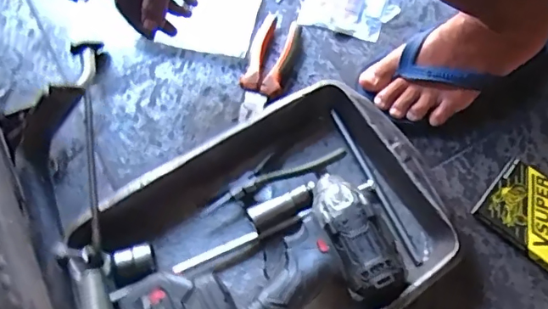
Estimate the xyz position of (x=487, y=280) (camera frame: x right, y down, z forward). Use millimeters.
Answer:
(225, 132, 507)

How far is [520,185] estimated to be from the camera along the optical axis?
0.518 metres

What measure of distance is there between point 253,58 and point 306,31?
0.286 feet

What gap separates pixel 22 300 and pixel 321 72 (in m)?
0.466

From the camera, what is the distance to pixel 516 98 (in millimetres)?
580

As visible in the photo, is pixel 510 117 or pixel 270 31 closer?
pixel 510 117

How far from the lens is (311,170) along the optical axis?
52.1 cm

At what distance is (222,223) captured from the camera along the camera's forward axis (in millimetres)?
547

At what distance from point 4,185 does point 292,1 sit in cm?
51.0

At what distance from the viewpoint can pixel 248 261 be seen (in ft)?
1.725

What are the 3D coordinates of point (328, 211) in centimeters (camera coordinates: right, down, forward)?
(5.5, 5.5, 48.1)

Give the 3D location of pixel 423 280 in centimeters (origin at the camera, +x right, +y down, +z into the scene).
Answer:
(14.4, 12.0, 46.5)

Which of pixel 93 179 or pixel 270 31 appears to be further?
pixel 270 31

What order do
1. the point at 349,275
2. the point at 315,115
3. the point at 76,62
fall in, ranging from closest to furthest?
the point at 349,275, the point at 315,115, the point at 76,62

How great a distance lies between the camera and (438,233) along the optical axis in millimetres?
518

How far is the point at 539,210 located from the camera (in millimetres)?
509

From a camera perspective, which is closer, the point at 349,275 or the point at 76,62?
the point at 349,275

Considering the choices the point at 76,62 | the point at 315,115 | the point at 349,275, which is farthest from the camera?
the point at 76,62

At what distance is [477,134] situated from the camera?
22.42 inches

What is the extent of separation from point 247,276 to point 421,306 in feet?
0.595

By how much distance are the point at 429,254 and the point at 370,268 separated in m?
0.096

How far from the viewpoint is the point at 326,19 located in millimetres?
646

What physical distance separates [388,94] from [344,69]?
0.074m
